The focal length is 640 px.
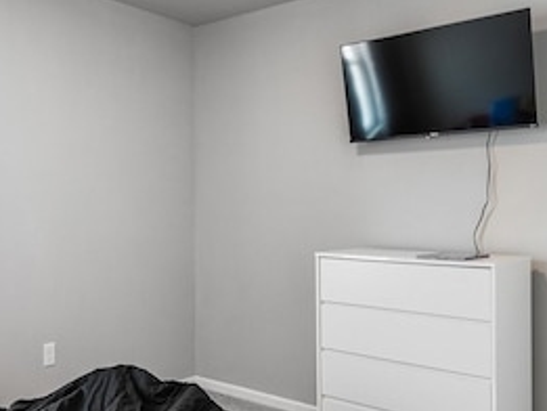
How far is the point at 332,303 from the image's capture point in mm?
3115

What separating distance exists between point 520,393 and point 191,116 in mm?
2461

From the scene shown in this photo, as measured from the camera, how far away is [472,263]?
2741 millimetres

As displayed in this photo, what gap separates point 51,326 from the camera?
3264 millimetres

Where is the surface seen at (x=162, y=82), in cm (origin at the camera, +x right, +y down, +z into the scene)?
(-71, -77, 401)

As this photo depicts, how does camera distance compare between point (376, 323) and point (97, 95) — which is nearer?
point (376, 323)

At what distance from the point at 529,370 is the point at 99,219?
224 cm

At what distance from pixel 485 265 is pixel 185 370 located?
2.17 meters

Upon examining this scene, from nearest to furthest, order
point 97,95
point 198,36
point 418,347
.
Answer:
point 418,347, point 97,95, point 198,36

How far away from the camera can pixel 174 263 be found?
409cm

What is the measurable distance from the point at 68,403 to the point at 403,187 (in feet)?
6.80

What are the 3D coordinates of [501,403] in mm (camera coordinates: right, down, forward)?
(880, 796, 2748)

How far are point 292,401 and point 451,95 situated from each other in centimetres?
190

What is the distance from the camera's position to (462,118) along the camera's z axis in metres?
3.15

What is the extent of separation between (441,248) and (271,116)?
125 centimetres

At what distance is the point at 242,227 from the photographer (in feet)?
13.2

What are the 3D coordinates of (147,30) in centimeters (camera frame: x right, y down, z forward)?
(-78, -107, 391)

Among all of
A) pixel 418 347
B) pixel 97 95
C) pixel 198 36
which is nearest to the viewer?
pixel 418 347

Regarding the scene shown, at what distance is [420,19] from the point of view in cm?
345

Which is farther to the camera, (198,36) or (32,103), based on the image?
(198,36)

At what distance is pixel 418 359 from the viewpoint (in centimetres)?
287

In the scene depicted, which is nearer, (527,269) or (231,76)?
(527,269)

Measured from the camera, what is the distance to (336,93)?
3691 millimetres
